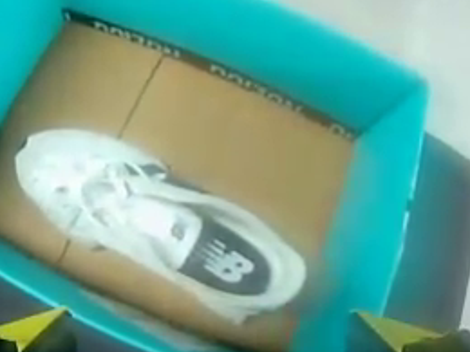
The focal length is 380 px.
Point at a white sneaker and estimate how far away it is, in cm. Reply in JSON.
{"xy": [102, 190], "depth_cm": 30.9}
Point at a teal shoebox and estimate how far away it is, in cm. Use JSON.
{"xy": [286, 51], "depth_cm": 34.8}
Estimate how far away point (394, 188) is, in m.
0.298
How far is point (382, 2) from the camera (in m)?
1.513
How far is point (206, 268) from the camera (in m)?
0.336
